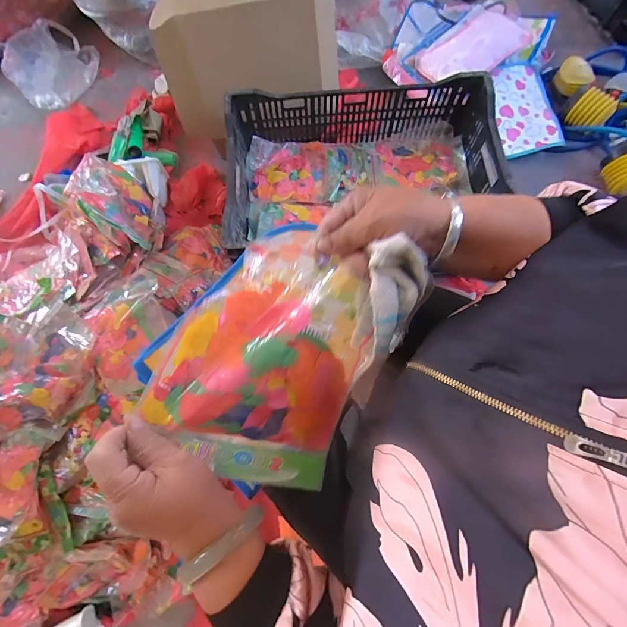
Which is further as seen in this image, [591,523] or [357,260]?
[357,260]

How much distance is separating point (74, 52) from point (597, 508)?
5.719 ft

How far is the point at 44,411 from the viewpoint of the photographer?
2.314 ft

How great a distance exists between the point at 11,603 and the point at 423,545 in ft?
3.046

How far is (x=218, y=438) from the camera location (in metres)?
0.301

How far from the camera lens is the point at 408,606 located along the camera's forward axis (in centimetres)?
18.2

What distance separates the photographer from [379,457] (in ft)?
0.785

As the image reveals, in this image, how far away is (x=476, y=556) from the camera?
16.4cm

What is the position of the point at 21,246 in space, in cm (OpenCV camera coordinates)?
(-80.2, -18.4, 94.0)

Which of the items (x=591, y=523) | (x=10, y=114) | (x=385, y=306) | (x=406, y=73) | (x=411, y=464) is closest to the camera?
(x=591, y=523)

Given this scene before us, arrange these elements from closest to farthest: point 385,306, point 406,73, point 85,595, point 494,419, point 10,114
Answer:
1. point 494,419
2. point 385,306
3. point 85,595
4. point 406,73
5. point 10,114

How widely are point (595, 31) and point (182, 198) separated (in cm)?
142.2

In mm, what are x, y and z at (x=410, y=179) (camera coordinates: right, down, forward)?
(244, -339, 864)

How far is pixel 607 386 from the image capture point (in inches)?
6.29

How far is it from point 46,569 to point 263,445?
732 millimetres

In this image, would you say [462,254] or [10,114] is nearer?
[462,254]

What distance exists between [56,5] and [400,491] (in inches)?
69.42

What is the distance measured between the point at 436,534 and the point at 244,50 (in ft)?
3.321

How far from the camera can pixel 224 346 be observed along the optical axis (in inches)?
11.79

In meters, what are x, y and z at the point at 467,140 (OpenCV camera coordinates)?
(0.389, -0.437, 0.865)

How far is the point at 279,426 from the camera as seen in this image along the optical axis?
316mm

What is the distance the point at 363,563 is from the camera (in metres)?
0.215

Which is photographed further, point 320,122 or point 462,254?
point 320,122
